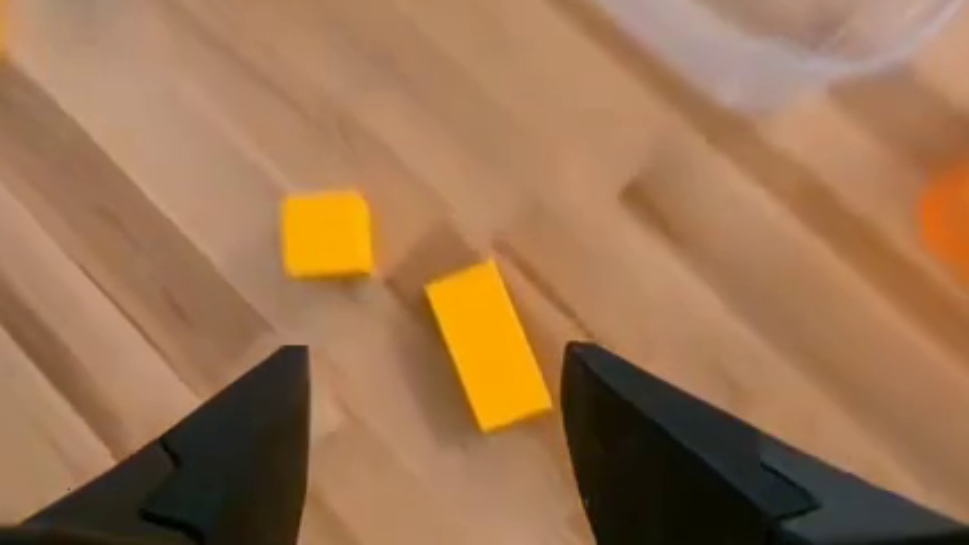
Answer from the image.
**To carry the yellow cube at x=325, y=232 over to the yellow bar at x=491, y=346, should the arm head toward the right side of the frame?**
yes

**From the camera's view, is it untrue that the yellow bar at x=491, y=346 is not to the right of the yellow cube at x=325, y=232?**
yes

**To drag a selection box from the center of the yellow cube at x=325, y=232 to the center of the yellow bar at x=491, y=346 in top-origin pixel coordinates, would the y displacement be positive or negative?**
positive

